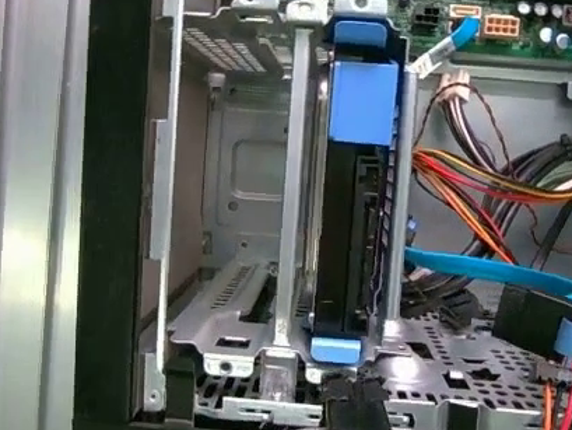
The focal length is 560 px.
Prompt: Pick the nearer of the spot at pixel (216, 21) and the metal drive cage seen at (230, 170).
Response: spot at pixel (216, 21)

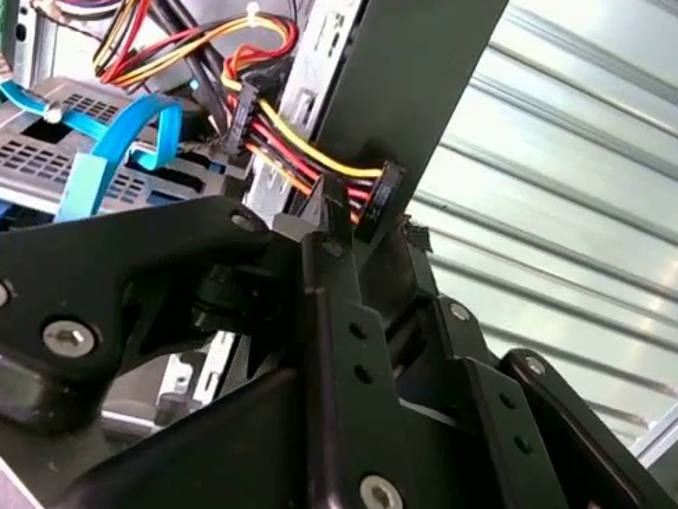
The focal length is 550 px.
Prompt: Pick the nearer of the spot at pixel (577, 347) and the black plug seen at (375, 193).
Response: black plug seen at (375, 193)

